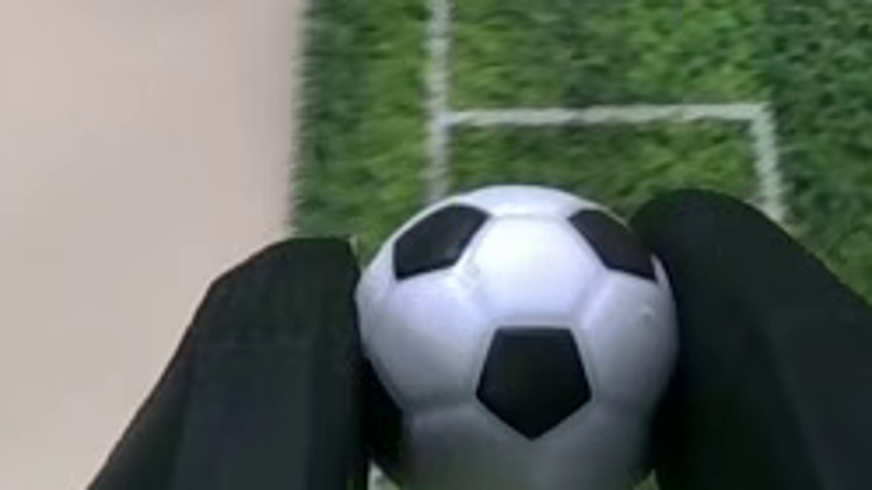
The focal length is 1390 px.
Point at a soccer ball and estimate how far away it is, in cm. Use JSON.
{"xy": [523, 355], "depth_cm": 8.2}
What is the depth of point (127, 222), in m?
0.14
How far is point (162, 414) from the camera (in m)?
0.07
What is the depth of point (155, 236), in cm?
13.4
